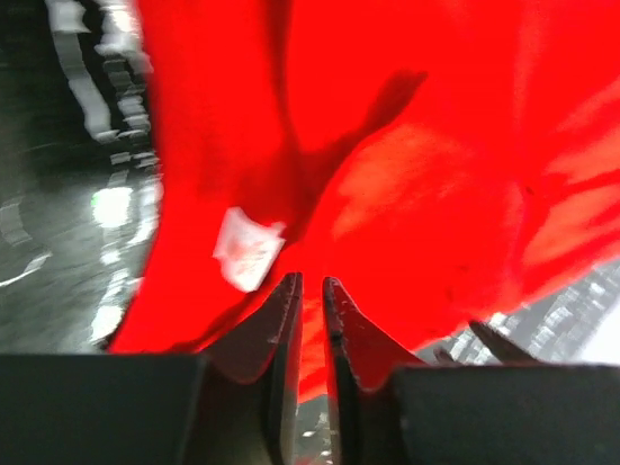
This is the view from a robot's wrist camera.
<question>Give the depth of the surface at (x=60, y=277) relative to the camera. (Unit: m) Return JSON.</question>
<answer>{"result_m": 0.147}</answer>
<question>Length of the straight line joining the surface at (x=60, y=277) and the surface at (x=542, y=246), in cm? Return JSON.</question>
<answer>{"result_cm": 33.5}</answer>
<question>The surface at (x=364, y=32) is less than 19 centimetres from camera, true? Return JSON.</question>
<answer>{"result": true}</answer>
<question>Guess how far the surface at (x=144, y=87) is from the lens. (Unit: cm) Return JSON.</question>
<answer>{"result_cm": 12.7}</answer>
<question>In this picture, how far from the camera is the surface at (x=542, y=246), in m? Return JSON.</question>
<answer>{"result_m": 0.346}</answer>
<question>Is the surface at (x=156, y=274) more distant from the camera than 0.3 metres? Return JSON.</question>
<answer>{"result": false}</answer>
